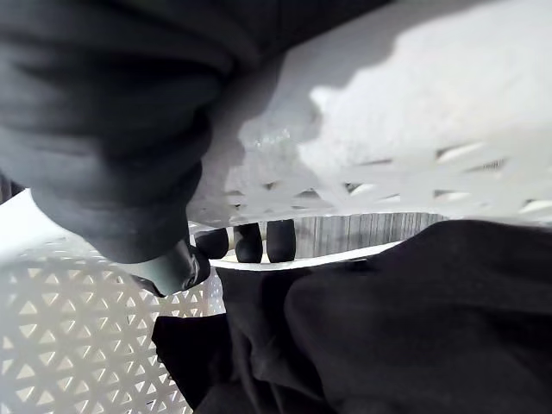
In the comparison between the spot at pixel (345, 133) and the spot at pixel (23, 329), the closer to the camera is the spot at pixel (345, 133).
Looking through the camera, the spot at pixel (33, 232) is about 9.7 cm away.
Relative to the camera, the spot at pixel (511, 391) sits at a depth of 7.9 cm.
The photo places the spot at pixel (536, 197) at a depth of 6.8 cm.
